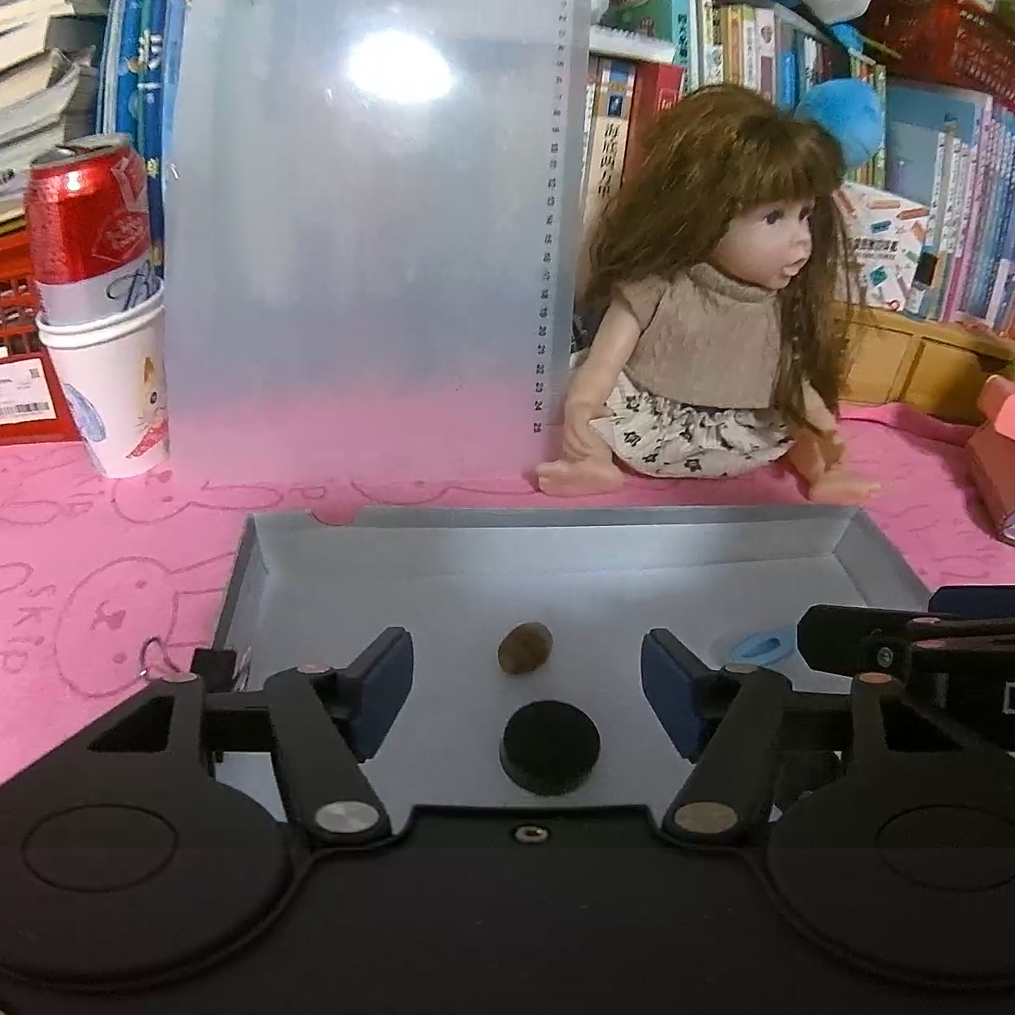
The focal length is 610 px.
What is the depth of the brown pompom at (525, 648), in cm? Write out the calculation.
True size ≈ 2.3 cm
Edge pixels: (498, 662), (551, 635)
Apparent size = √((551 - 498)² + (662 - 635)²) = 59 px
Distance = focal length × true size / apparent size = 610 × 2.3 / 59 = 23.8 cm
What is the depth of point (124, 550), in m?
0.248
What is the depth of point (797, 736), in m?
0.082
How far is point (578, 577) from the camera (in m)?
0.268
